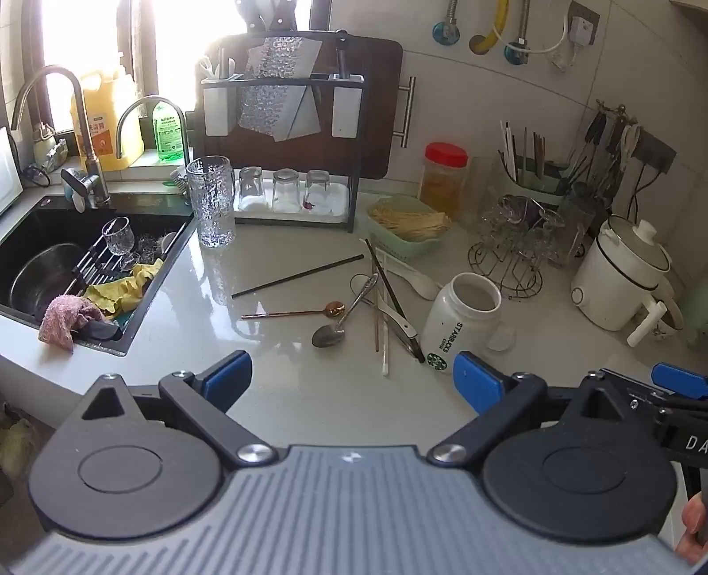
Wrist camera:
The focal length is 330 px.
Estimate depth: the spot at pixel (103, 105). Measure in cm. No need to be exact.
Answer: The spot at pixel (103, 105) appears at a camera distance of 57 cm.
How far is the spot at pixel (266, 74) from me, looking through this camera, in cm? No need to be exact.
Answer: From the lens, the spot at pixel (266, 74) is about 45 cm away.
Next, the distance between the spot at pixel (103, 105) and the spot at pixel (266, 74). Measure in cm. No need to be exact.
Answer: The spot at pixel (103, 105) and the spot at pixel (266, 74) are 51 cm apart.
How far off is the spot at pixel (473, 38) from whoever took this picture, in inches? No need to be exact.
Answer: The distance from the camera to the spot at pixel (473, 38) is 20 in.
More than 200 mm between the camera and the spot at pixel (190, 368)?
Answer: yes
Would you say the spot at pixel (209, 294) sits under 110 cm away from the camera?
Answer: yes
